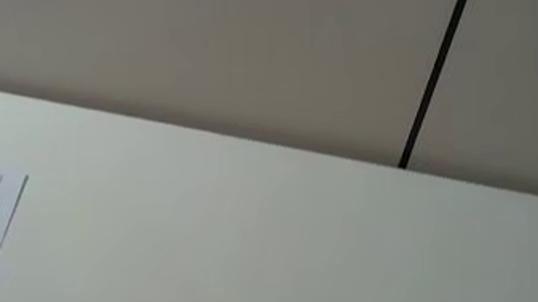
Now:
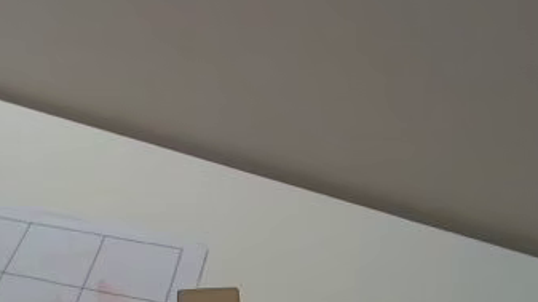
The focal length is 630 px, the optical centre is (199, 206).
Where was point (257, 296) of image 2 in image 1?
[71, 209]
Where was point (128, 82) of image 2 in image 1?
out of view
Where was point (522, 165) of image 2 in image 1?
[306, 72]
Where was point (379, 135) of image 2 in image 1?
[180, 58]
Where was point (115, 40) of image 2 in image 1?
out of view
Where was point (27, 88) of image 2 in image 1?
out of view
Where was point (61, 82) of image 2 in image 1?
out of view
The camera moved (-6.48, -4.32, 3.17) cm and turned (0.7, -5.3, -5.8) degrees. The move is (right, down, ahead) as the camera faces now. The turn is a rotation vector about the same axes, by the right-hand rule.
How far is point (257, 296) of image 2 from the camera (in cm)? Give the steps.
Match in image 1: (71, 209)
Lens distortion: small
Without the rotation = (71, 209) rotated by (-0.7, 5.3, 5.8) degrees = (131, 207)
Shift in x = 131 - 257 = -126 px
Pixels from centre = 131 - 199 = -68 px
Depth = (focal length * move right - pixels from centre * move ahead) / shift = (630 * (-6.48) - (-68) * 3.17) / (-126) = (-4082.4 - (-215.56)) / (-126) = -3866.84 / (-126) = 30.7 cm
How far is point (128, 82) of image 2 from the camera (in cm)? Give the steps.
Match in image 1: out of view, so can't triangulate
Depth by eye ≈ 37.5 cm
